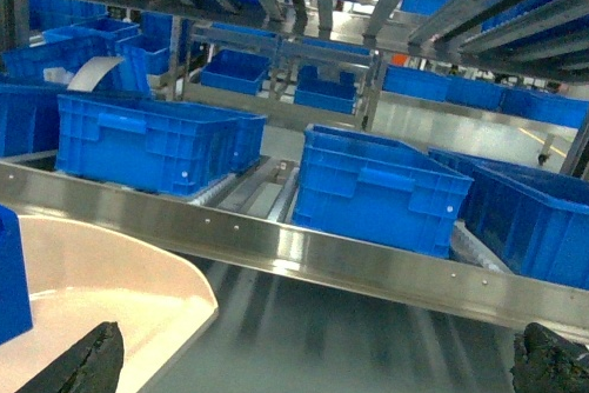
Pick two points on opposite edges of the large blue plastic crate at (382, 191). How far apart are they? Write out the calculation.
Real span ≈ 29.5 cm
Endpoints: (300, 173), (457, 208)
Apparent span = √((457 - 300)² + (208 - 173)²) = 161 px
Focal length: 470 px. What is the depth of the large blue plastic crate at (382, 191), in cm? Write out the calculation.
Distance from the camera = focal length · real span / apparent span = 470 · 29.5 / 161 = 86.1 cm
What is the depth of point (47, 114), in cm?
112.0
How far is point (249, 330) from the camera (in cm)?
120.3
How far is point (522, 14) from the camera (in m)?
1.03
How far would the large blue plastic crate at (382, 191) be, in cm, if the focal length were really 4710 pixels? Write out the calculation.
Distance from the camera = focal length · real span / apparent span = 4710 · 29.5 / 161 = 863.0 cm
